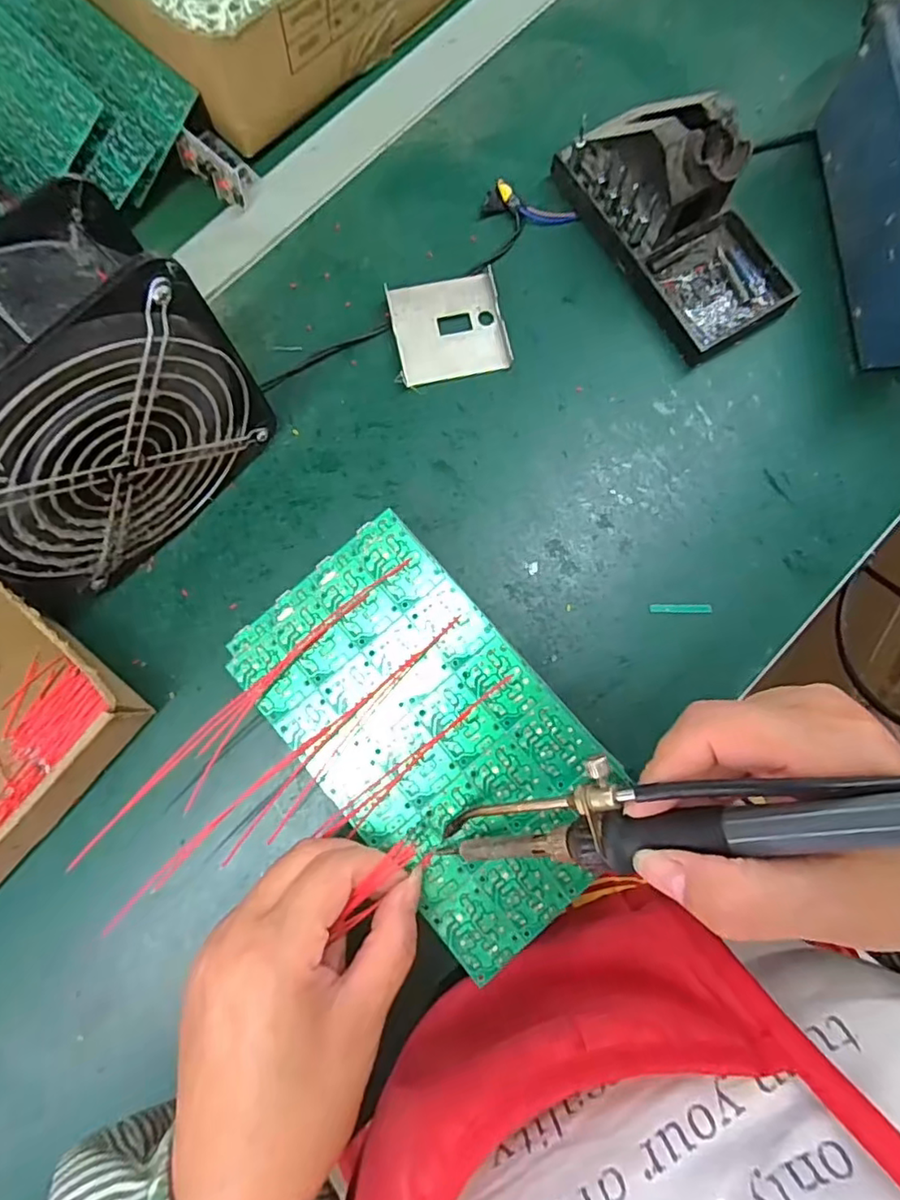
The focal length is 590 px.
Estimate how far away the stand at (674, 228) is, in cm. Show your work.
Opposite edges: (624, 112), (754, 331)
Real size ≈ 14.9 cm
Size in pixels = √((754 - 624)² + (331 - 112)²) = 255 px
Depth = focal length × real size / size in pixels = 590 × 14.9 / 255 = 34.5 cm
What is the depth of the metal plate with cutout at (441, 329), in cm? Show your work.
Opposite edges: (394, 340), (503, 319)
Real size ≈ 6.9 cm
Size in pixels = √((503 - 394)² + (340 - 319)²) = 111 px
Depth = focal length × real size / size in pixels = 590 × 6.9 / 111 = 36.7 cm
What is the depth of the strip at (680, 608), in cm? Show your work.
Opposite edges: (649, 609), (712, 609)
Real size ≈ 3.7 cm
Size in pixels = 712 - 649 = 63 px
Depth = focal length × real size / size in pixels = 590 × 3.7 / 63 = 34.7 cm
